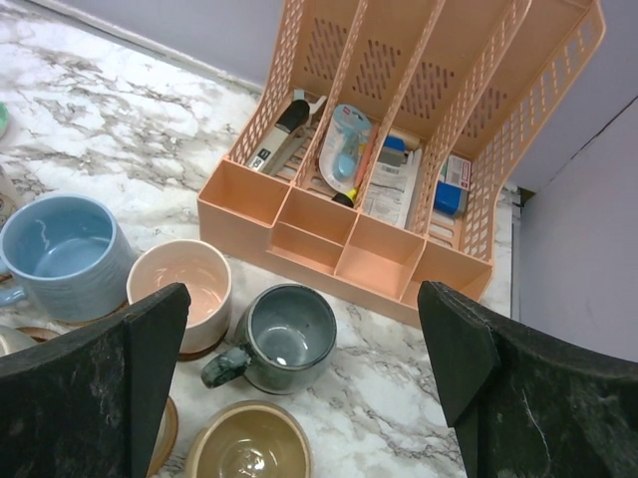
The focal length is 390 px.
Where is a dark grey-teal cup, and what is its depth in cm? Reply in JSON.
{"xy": [286, 331], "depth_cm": 42.4}
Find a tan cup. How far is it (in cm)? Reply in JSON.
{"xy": [193, 263], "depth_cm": 38.9}
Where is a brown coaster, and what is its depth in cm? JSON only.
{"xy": [197, 354], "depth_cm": 39.9}
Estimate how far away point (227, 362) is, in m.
0.325
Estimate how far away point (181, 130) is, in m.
0.555
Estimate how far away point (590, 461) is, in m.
0.062
